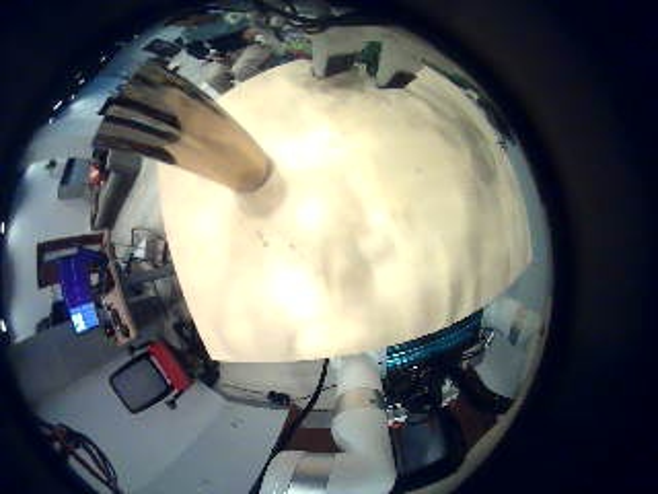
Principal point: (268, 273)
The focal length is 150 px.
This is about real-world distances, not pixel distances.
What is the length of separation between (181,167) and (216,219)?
0.580 ft

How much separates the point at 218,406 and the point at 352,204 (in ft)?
7.292

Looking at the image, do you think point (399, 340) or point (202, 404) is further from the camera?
point (202, 404)

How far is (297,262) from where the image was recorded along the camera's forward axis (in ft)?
0.948

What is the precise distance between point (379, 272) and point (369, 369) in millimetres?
200

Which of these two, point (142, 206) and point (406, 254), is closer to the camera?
point (406, 254)

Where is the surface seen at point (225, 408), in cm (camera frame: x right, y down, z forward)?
(-55.7, 160.6, 141.1)

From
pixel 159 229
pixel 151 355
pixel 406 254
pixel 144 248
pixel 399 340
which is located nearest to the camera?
pixel 406 254

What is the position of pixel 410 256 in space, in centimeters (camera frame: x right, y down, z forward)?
(24.1, -3.1, 21.0)

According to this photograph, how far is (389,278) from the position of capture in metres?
0.231

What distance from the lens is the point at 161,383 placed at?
43.24 inches

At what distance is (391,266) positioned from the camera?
0.743ft

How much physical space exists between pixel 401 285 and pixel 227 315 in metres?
0.391

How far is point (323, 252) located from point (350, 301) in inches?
4.13

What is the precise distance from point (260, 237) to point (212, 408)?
2.083 meters

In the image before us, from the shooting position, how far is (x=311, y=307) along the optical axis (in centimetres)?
29.5

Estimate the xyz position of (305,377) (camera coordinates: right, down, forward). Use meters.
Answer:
(0.296, 0.921, 1.189)

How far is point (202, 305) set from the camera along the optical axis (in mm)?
406

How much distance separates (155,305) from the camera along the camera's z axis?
173.7 cm

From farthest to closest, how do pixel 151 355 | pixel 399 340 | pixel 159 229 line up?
pixel 159 229 > pixel 151 355 > pixel 399 340

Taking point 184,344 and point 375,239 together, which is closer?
point 375,239

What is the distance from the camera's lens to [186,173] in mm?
348

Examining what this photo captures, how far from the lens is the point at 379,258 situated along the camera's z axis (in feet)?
0.764
